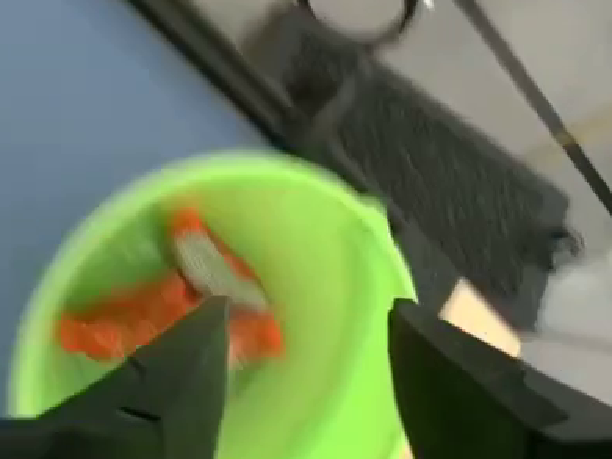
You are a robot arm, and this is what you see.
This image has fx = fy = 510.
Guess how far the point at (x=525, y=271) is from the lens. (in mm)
840 mm

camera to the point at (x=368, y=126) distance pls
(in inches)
27.1 in

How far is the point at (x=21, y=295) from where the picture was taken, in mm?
231 mm

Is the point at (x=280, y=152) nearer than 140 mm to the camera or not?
no

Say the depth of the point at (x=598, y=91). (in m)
1.898 m

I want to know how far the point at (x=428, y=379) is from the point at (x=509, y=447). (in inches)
0.9 in

